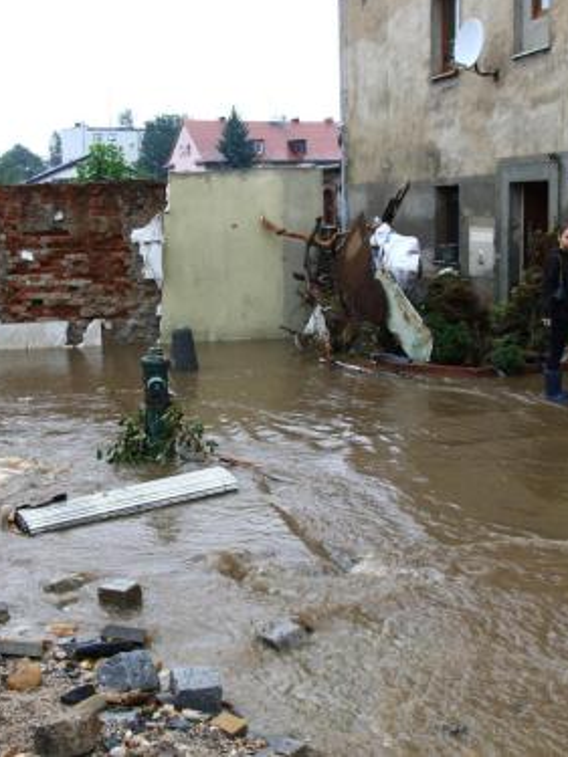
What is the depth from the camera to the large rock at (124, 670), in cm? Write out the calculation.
Edge pixels: (97, 671), (158, 671)
Physical size across the line of sight ≈ 26.1 cm
Size in pixels = 158 - 97 = 61 px
Focal length ≈ 1030 px
Depth = focal length * physical size / size in pixels = 1030 * 26.1 / 61 = 440.7 cm
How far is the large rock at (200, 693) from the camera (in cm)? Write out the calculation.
Edge pixels: (171, 690), (223, 690)
Physical size across the line of sight ≈ 21.1 cm
Size in pixels = 223 - 171 = 52 px
Depth = focal length * physical size / size in pixels = 1030 * 21.1 / 52 = 417.9 cm
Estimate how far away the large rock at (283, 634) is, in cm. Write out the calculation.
Edge pixels: (259, 641), (307, 625)
Physical size across the line of sight ≈ 23.4 cm
Size in pixels = sqrt((307 - 259)^2 + (641 - 625)^2) = 51 px
Depth = focal length * physical size / size in pixels = 1030 * 23.4 / 51 = 472.6 cm
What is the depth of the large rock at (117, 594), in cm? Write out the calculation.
Edge pixels: (96, 594), (143, 594)
Physical size across the line of sight ≈ 23.9 cm
Size in pixels = 143 - 96 = 47 px
Depth = focal length * physical size / size in pixels = 1030 * 23.9 / 47 = 523.8 cm
